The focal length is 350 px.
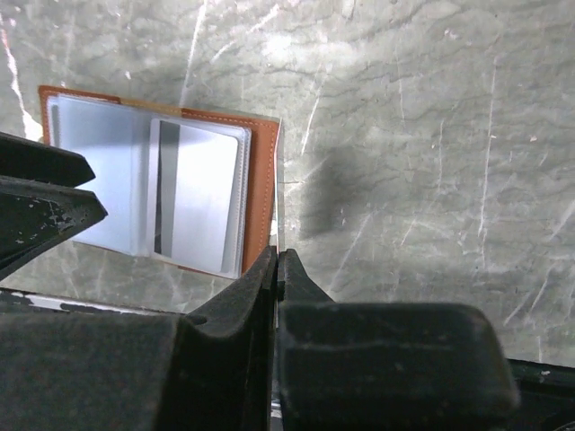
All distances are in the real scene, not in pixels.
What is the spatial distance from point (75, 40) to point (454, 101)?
218 millimetres

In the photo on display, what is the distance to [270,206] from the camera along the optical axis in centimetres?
21.2

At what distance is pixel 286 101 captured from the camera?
0.192 m

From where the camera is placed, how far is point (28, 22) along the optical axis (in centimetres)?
21.2

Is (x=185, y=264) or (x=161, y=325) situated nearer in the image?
(x=161, y=325)

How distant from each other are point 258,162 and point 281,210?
32 mm

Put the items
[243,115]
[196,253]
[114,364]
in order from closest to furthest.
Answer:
[114,364]
[243,115]
[196,253]

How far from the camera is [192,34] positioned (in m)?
0.192

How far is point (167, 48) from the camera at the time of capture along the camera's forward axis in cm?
19.8

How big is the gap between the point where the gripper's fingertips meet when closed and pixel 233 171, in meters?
0.072

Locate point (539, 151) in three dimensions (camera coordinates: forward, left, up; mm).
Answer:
(172, -121, 30)

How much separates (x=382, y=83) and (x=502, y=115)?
0.061 metres

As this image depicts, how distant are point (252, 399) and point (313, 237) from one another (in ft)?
0.494

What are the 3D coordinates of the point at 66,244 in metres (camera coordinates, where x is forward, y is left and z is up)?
(0.261, 0.169, -0.024)

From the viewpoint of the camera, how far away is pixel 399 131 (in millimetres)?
184

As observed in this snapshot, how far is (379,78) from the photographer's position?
0.178 metres

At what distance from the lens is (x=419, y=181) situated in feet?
0.623

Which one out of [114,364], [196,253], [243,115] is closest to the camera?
[114,364]

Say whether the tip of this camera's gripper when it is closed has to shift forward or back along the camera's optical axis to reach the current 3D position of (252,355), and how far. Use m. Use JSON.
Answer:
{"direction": "back", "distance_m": 0.090}

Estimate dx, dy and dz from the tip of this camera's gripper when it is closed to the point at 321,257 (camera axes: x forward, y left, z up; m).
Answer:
(0.067, -0.020, -0.010)

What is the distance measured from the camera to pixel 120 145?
0.694 feet

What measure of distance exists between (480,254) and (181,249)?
6.99 inches

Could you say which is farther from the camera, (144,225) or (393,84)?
(144,225)

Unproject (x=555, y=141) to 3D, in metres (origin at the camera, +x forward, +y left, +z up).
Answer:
(0.169, -0.127, 0.035)

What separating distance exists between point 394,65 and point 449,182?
6.7cm

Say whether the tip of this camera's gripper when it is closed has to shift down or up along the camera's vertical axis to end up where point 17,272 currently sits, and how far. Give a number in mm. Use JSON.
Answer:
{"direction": "down", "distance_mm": 31}

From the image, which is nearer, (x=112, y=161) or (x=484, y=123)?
(x=484, y=123)
